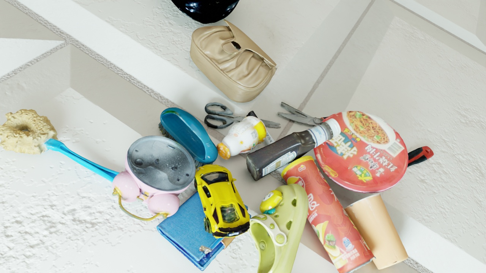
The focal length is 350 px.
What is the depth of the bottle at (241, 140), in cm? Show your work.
Endpoints: (218, 154), (263, 123)
Real span: about 10.9 cm
Apparent span = sqrt((263 - 218)^2 + (154 - 123)^2) = 55 px
Depth = focal length * real span / apparent span = 350 * 10.9 / 55 = 69.4 cm
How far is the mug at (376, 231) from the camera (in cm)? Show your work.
Endpoints: (361, 199), (391, 265)
Real span: about 13.7 cm
Apparent span = sqrt((391 - 361)^2 + (265 - 199)^2) = 72 px
Depth = focal length * real span / apparent span = 350 * 13.7 / 72 = 66.6 cm
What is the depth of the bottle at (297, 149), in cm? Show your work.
Endpoints: (248, 169), (338, 122)
Real span: about 19.8 cm
Apparent span = sqrt((338 - 248)^2 + (169 - 122)^2) = 102 px
Depth = focal length * real span / apparent span = 350 * 19.8 / 102 = 67.9 cm
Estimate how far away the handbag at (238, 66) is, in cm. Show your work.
Endpoints: (197, 28), (261, 92)
Real span: about 20.9 cm
Apparent span = sqrt((261 - 197)^2 + (92 - 28)^2) = 91 px
Depth = focal length * real span / apparent span = 350 * 20.9 / 91 = 80.4 cm
